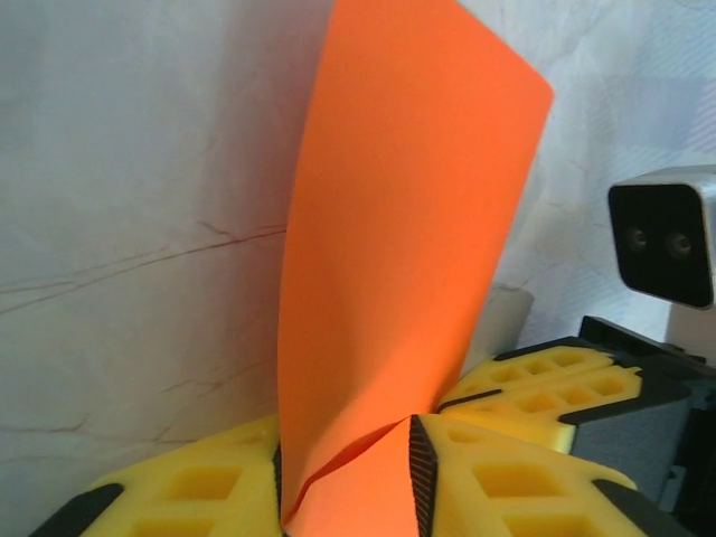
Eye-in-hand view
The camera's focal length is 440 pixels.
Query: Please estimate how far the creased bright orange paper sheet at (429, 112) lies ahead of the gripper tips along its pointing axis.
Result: About 1.3 in
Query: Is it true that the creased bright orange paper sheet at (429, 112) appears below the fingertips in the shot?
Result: No
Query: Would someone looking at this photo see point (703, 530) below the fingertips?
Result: Yes
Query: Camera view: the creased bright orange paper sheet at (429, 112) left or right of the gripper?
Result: Right
